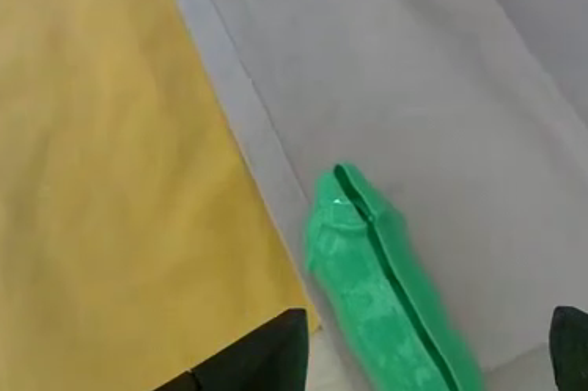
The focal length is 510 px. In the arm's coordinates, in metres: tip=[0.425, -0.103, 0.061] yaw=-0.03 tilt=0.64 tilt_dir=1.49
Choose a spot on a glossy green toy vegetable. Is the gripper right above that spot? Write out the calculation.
Glossy green toy vegetable: at (415, 358)
Going straight down, the gripper lands at: (401, 344)
Gap right in the picture ≈ 0.004 m
Gap up in the picture ≈ -0.005 m
Picture right, in the arm's axes = (cos(yaw), sin(yaw)) = (cos(-0.03), sin(-0.03)) = (1.000, -0.030)
Picture up, in the arm's axes = (-sin(yaw), cos(yaw)) = (0.030, 1.000)
Move = gap right × picture right + gap up × picture up = 0.004 × (1.000, -0.030) + (-0.005) × (0.030, 1.000) = (0.004, -0.005) m
Goal = tip + move = (0.425, -0.103) + (0.004, -0.005) = (0.429, -0.108) m
Length of the move = √(0.004² + (-0.005)²) = 0.006 m
Lined up (within 0.02 m)? 0.006 < 0.02, so yes
